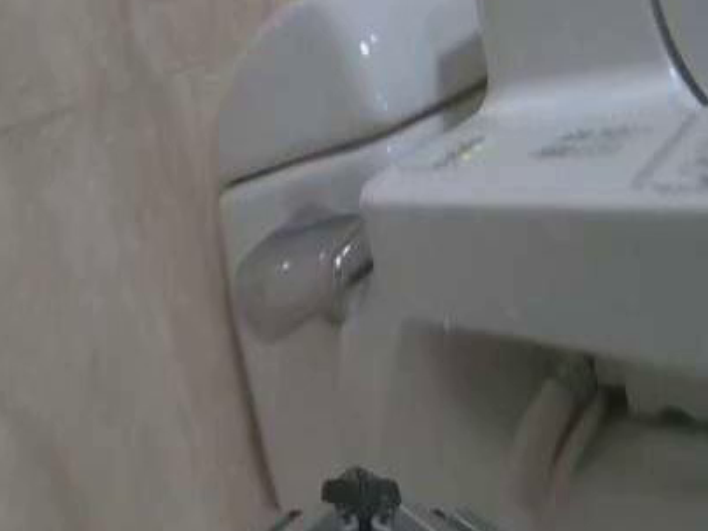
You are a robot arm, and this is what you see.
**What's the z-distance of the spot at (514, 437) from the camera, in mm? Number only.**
247

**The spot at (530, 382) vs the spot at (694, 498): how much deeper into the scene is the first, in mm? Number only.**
40

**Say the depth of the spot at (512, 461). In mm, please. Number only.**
246

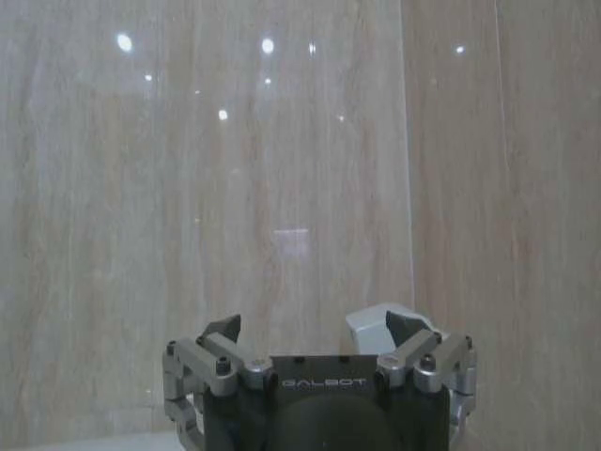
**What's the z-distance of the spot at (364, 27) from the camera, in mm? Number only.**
471

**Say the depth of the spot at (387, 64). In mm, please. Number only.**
463

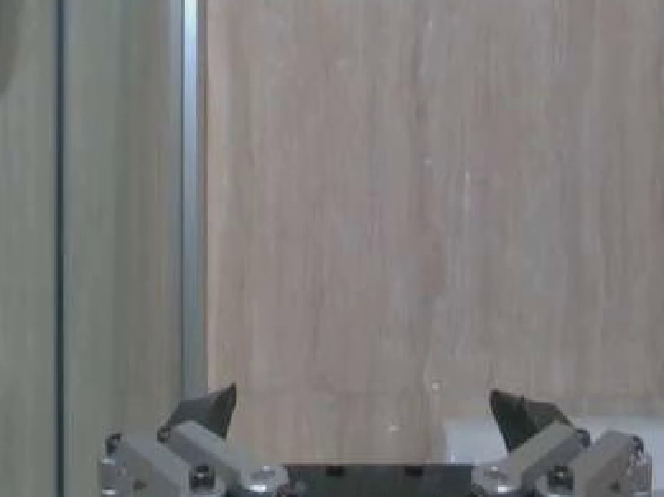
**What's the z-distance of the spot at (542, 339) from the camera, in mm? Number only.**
668

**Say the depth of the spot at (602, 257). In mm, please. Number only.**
669

